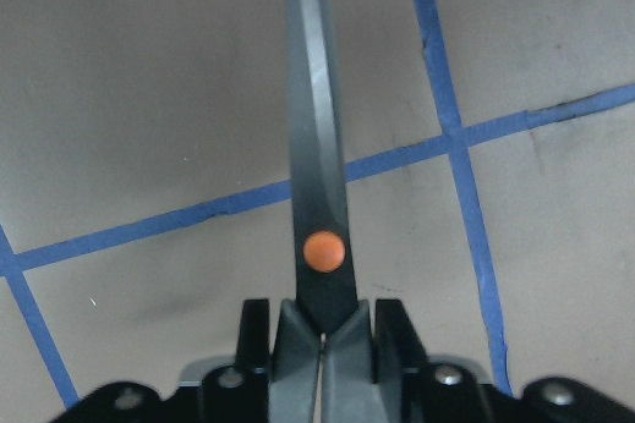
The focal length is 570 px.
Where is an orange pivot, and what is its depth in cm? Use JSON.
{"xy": [324, 246], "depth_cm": 14.3}
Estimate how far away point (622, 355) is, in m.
0.31
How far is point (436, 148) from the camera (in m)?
0.28
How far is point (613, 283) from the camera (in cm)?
29.9
